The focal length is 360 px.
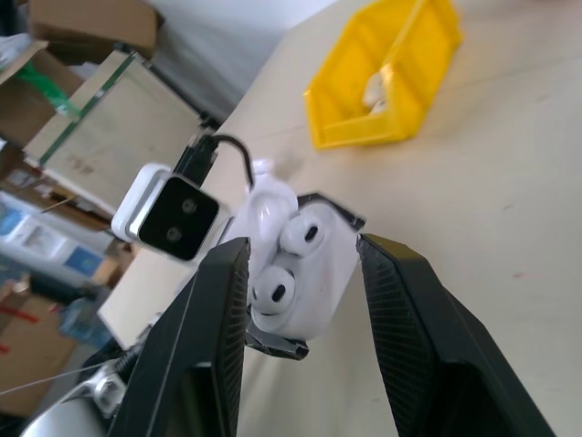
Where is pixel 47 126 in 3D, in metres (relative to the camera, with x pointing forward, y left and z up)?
(0.928, 0.635, 0.240)

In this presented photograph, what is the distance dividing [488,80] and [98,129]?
0.991 m

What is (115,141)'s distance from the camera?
1027 mm

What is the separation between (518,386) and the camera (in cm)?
5.6

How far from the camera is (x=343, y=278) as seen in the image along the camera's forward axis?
0.465 ft

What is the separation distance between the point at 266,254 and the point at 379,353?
62 mm

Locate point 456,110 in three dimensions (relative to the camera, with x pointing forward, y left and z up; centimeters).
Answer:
(33.6, -15.4, 10.1)

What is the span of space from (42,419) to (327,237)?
251 millimetres

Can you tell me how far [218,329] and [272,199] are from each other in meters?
0.081

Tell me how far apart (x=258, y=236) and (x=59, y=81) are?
42.41 inches

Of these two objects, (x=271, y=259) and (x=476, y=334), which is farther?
(x=271, y=259)

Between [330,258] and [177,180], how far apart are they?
0.109m

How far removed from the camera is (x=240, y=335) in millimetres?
77

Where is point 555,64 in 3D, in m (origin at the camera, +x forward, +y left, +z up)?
(0.288, -0.212, 0.123)

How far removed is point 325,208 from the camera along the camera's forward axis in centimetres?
13.5

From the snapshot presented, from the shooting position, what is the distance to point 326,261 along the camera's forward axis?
5.35 inches

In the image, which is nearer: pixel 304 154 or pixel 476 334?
pixel 476 334

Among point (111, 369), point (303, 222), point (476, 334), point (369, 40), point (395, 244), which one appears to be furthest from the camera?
point (369, 40)

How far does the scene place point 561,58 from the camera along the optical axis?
0.288 metres

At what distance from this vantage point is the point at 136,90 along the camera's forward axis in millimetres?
1051

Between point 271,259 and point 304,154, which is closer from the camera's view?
point 271,259

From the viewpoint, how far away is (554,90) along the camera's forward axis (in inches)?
10.85

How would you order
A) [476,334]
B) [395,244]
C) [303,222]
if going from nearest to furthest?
1. [476,334]
2. [395,244]
3. [303,222]
